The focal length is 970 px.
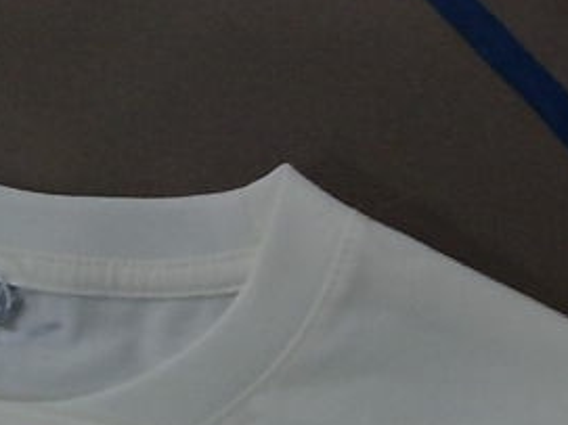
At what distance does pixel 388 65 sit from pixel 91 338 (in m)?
0.12

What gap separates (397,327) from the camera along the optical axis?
0.27 metres

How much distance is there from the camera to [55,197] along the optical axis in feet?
0.94

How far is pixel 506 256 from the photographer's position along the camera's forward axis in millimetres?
265

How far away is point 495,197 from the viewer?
0.870 feet

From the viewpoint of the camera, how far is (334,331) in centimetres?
27.3

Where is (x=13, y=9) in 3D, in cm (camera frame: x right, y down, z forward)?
(-8.4, -6.3, 29.4)

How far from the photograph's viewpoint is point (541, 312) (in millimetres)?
262

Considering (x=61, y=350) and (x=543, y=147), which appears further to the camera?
(x=61, y=350)

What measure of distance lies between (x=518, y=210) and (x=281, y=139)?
0.07 m

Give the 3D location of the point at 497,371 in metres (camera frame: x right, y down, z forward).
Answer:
(0.057, 0.043, 0.265)

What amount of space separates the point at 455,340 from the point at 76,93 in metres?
0.13

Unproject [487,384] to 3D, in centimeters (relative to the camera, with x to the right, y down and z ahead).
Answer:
(5.4, 4.6, 26.6)

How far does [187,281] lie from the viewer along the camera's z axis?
0.28m

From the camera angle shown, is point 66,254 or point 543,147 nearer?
point 543,147

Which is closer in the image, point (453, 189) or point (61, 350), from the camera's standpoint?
point (453, 189)

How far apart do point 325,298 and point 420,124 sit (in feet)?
0.18

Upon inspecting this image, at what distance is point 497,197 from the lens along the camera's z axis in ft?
0.87

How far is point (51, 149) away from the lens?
0.29 meters

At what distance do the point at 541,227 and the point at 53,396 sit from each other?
15.0 cm

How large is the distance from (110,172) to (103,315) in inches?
1.67
